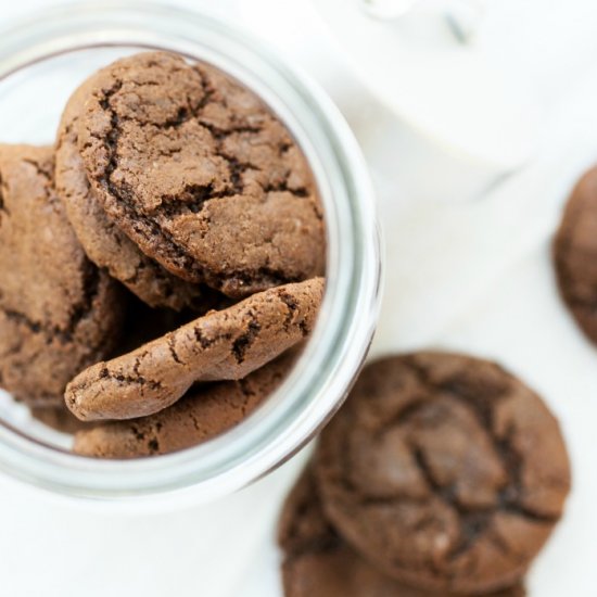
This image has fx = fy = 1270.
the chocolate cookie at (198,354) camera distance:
0.28 meters.
